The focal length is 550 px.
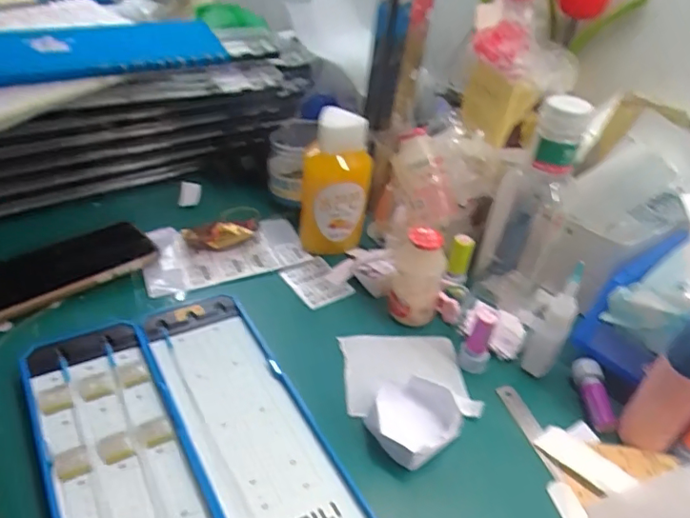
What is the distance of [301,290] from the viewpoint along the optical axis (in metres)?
0.546

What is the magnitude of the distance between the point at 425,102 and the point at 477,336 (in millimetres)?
317

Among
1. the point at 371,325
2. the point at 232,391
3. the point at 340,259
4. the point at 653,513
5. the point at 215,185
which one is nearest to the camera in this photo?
the point at 653,513

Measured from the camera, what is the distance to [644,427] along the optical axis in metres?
0.418

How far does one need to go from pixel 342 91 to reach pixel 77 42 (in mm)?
327

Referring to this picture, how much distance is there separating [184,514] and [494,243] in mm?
383

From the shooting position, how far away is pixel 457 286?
0.551 metres

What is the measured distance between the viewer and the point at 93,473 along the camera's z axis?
0.366m

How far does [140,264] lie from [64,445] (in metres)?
0.191

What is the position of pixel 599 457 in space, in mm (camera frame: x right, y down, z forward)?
(195, 152, 419)

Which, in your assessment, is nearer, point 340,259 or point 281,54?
point 340,259

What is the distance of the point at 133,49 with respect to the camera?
1.673ft

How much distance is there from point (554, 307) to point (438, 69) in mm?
324

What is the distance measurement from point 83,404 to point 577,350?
406 mm

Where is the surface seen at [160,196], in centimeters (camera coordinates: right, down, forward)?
(-22.2, -7.5, 66.1)

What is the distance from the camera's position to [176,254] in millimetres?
552

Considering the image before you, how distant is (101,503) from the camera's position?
1.163 ft

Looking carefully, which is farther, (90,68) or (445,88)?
(445,88)

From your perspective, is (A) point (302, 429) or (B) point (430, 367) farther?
(B) point (430, 367)

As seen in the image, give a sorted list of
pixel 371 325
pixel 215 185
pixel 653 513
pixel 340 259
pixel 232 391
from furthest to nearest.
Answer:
pixel 215 185 → pixel 340 259 → pixel 371 325 → pixel 232 391 → pixel 653 513

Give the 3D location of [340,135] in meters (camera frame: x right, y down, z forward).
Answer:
(-0.004, -0.119, 0.529)

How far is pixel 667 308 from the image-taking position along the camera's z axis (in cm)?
41.5

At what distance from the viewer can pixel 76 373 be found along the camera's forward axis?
426mm
